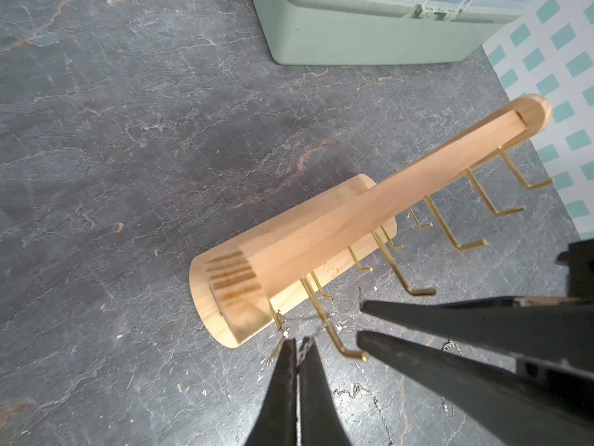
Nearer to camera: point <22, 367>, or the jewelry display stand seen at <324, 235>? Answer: The jewelry display stand seen at <324, 235>.
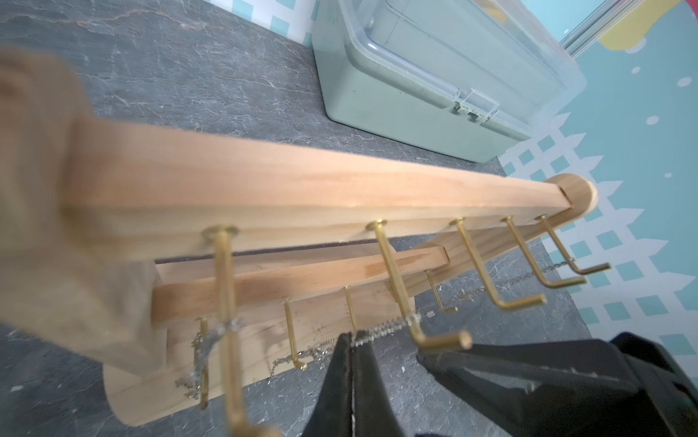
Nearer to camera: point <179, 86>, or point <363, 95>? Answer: Point <179, 86>.
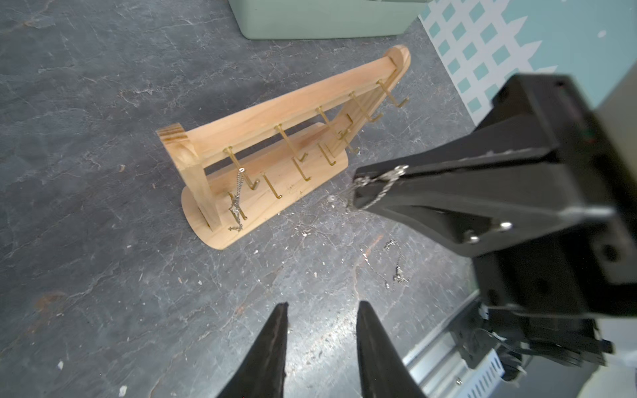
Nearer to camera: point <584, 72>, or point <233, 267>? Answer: Point <233, 267>.
